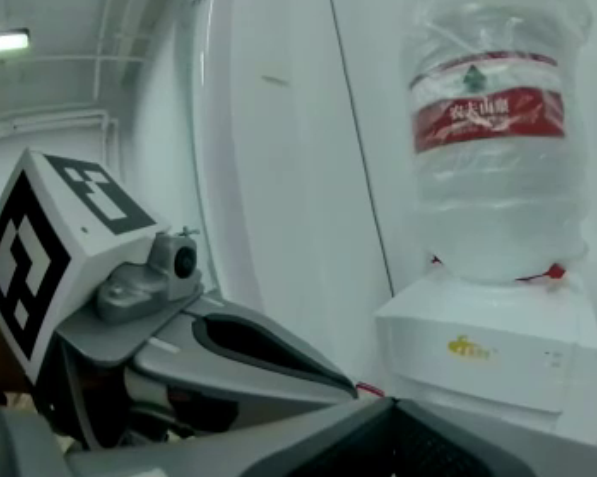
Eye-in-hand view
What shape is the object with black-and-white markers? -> a cube
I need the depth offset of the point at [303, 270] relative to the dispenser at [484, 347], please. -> My estimate is 60.3 cm.
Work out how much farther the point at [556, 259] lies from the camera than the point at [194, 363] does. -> Estimated 11.5 cm.
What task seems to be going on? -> unclear; gripper near a water dispenser
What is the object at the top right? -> a large water bottle
